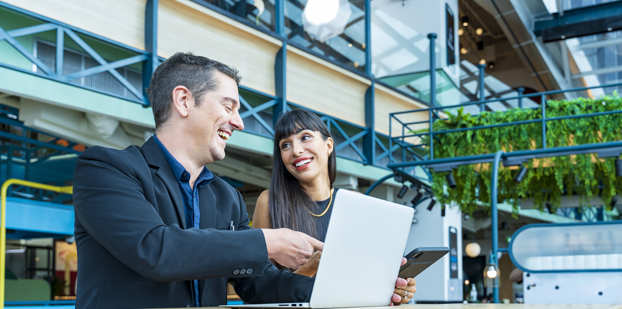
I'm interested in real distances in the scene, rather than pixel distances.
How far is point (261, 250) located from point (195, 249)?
0.47ft

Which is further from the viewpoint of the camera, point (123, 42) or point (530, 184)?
point (530, 184)

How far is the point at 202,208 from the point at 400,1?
34.4 feet

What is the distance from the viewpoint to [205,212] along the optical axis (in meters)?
1.49

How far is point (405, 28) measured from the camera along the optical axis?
29.7ft

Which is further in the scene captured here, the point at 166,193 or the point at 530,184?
the point at 530,184

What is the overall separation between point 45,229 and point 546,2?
10.6 m

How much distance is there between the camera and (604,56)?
13375 millimetres

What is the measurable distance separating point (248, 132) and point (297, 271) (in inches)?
196

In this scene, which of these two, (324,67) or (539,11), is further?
(539,11)

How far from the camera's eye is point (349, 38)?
8.20m

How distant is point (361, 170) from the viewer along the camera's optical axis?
851cm

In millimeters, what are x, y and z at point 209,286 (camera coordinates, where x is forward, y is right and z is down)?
(1438, -258, 337)

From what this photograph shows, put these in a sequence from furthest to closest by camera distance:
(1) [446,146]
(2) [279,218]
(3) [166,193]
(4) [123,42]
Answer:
(1) [446,146], (4) [123,42], (2) [279,218], (3) [166,193]

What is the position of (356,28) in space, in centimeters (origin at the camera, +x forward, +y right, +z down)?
(834, 67, -186)

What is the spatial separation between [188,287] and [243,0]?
5.61 metres

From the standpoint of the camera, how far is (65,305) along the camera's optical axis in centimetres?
763

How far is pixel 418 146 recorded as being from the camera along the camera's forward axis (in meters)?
8.34

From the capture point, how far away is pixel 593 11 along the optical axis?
11570mm

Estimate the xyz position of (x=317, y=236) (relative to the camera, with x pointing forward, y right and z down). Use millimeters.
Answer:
(2287, 27, 331)

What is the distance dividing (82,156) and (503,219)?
61.9ft

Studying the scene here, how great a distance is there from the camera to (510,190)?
8.66 m

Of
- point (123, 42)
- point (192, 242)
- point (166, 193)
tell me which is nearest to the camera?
point (192, 242)
